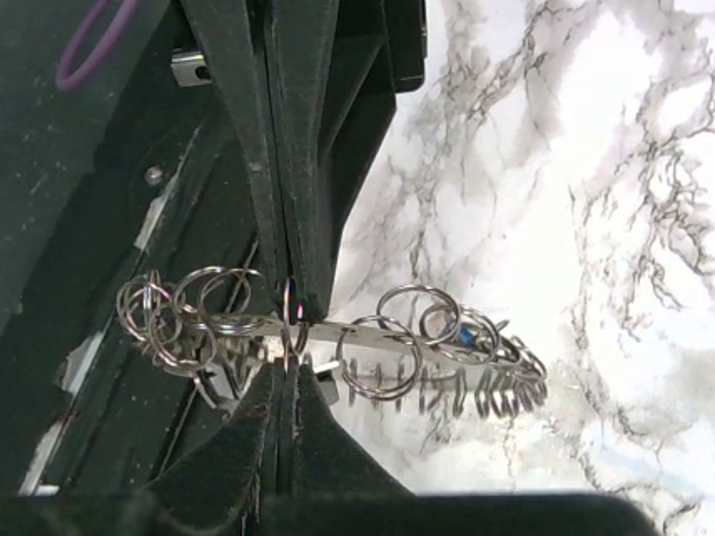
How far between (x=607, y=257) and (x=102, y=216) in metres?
0.310

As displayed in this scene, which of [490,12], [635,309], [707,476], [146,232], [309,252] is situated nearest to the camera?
[309,252]

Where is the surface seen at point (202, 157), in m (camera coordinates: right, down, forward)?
(-0.100, -0.071, 0.423)

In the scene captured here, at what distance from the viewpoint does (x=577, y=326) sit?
37.8 centimetres

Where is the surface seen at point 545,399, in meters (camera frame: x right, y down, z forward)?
(0.101, 0.072, 0.359)

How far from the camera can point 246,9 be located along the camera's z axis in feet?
0.475

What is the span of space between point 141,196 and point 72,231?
49 mm

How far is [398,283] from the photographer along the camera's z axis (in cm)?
39.1

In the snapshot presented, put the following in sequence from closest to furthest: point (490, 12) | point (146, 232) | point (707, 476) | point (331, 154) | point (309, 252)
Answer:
point (309, 252) → point (331, 154) → point (707, 476) → point (146, 232) → point (490, 12)

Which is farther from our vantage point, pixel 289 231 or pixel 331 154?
pixel 331 154

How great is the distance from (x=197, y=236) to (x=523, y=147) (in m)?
0.211

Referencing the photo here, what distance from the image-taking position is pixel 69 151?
16.87 inches

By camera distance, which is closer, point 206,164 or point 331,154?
point 331,154

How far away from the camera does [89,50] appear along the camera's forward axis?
0.456m

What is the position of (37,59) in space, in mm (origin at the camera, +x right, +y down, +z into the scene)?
(-228, -149, 456)

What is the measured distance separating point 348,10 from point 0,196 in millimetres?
342

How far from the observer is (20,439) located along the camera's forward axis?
1.191ft

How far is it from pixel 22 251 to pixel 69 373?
3.53 inches

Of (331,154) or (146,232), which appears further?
(146,232)

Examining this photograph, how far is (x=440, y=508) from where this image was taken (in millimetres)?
34

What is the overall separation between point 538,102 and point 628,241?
0.106 meters

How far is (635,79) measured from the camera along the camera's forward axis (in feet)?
1.419

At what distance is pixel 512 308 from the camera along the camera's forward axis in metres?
0.383
